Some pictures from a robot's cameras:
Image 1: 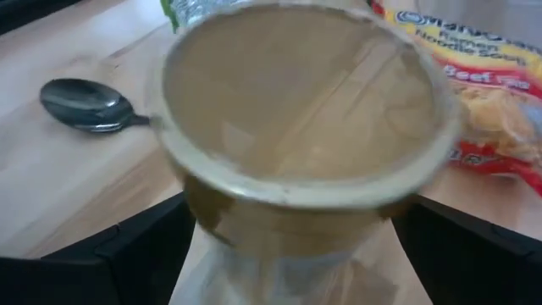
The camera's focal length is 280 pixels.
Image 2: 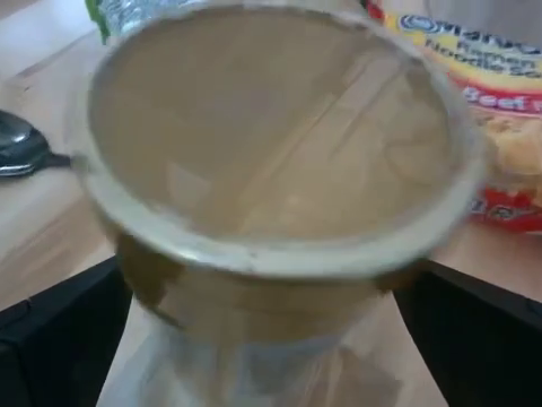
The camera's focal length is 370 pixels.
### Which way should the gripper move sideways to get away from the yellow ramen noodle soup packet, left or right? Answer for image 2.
left

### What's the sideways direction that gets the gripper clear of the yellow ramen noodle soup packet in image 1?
left

